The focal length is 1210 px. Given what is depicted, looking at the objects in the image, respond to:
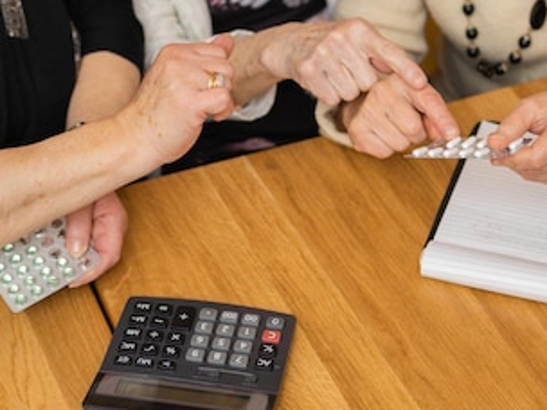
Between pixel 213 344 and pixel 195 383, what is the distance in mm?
48

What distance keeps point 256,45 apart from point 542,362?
1.83 ft

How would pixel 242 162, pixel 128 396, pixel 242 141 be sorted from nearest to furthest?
1. pixel 128 396
2. pixel 242 162
3. pixel 242 141

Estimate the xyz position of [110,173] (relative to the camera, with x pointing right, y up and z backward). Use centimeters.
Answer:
(-17, 3, -127)

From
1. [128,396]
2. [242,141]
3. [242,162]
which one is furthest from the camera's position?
[242,141]

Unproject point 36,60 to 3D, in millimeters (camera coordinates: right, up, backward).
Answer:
(-304, 186, -1544)

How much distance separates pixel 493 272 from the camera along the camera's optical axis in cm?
124

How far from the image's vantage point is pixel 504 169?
4.44ft

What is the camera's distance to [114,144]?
1275 mm

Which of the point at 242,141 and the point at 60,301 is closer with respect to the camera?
the point at 60,301

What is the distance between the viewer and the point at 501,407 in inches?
45.0

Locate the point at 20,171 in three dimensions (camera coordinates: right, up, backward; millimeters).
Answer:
(-263, 35, -1256)

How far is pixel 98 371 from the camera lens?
1175mm

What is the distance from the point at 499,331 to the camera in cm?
121

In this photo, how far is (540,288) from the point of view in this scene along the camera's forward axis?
1.22 meters

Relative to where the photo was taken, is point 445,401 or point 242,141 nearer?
point 445,401

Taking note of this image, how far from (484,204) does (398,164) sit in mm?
117

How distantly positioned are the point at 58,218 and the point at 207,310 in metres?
0.21

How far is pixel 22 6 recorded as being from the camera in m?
1.53

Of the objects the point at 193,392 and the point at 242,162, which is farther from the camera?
the point at 242,162

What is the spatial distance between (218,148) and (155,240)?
501 mm

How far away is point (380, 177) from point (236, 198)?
0.16m

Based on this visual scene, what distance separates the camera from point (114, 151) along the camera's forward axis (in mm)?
1272
